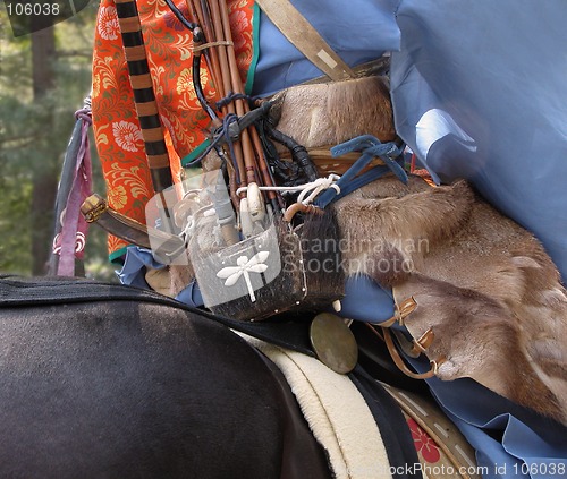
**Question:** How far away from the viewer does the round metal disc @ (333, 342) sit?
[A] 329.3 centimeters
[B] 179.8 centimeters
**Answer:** [B] 179.8 centimeters

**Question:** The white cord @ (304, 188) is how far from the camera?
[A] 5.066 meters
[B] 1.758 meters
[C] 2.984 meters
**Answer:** [B] 1.758 meters

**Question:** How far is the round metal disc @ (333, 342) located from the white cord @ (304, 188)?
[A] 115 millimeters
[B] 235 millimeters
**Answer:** [B] 235 millimeters

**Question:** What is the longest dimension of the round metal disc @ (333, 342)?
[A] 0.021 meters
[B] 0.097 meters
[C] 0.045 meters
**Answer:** [B] 0.097 meters

